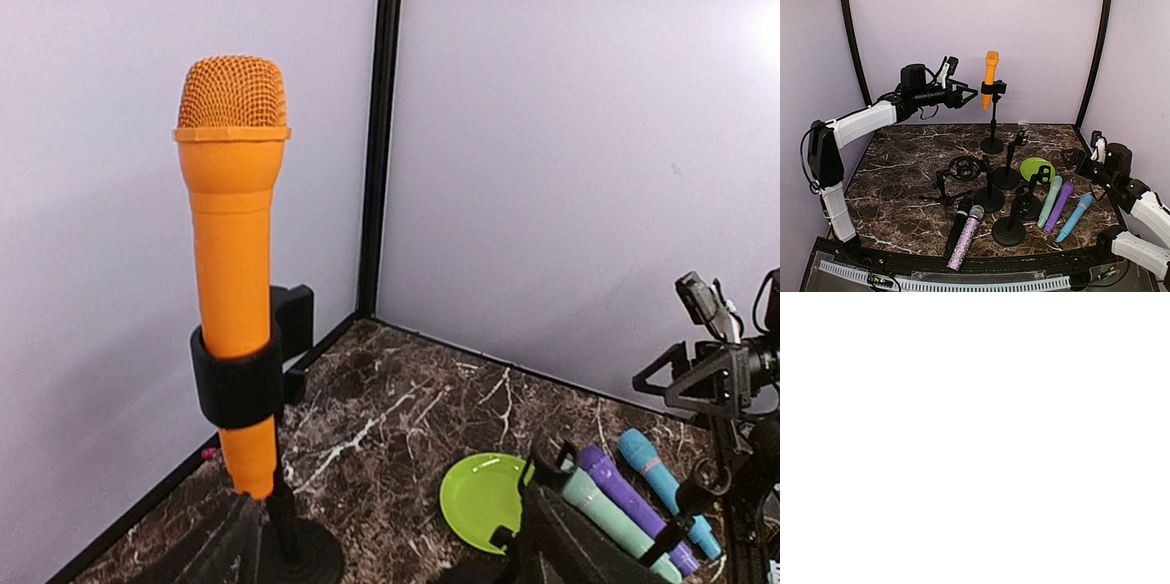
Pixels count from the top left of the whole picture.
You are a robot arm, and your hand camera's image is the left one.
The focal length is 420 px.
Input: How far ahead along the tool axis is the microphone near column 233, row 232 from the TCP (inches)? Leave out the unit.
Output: 3.6
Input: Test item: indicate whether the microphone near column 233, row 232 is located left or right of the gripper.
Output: left
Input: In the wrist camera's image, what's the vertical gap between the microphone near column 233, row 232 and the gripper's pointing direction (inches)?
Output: up: 1.8
